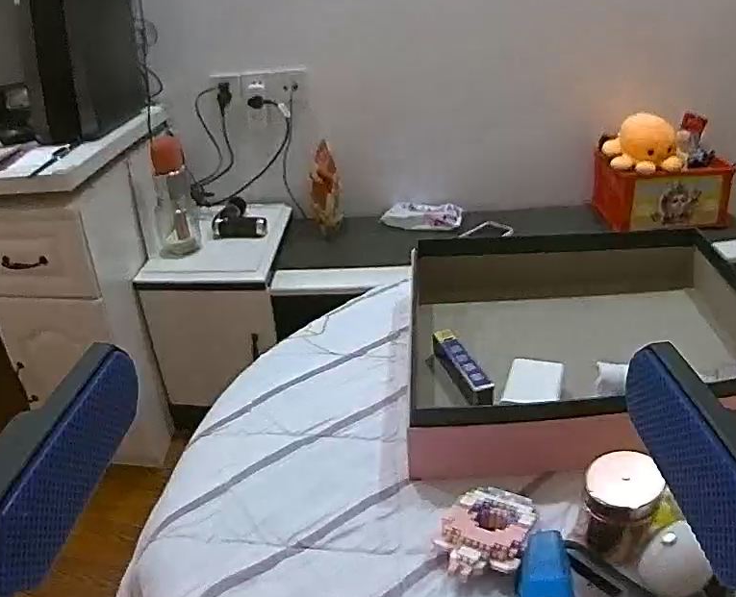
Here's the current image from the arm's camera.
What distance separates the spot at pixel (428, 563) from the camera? 0.31m.
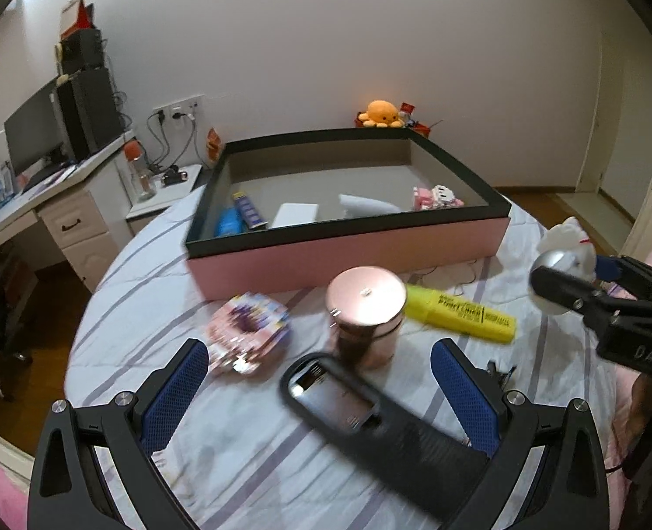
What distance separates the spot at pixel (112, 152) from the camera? 0.76m.
